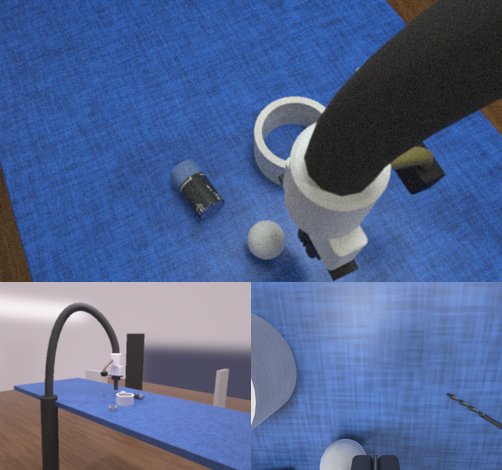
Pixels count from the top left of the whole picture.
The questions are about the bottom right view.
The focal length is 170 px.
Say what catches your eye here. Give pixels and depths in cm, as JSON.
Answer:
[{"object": "ball", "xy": [340, 455], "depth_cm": 13.1}]

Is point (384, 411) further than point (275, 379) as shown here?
Yes

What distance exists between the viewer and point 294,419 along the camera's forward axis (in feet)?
0.518

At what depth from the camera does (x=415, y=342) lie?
132 mm

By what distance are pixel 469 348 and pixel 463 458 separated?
0.347 feet

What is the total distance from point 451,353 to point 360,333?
73mm

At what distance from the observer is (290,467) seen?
0.175 m

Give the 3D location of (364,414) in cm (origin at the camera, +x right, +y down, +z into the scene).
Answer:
(-1.1, 3.5, 15.3)

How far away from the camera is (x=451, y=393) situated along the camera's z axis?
0.469ft

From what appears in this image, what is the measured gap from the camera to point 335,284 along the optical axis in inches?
4.82

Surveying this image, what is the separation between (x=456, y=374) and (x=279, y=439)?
17.4cm

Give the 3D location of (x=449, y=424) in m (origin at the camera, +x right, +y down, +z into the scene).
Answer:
(0.065, 0.043, 0.151)

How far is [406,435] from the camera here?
157 mm

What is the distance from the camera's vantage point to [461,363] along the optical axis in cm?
13.5

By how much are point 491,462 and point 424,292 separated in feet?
0.546

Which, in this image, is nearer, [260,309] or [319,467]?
[260,309]

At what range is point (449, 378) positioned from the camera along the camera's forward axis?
0.456ft
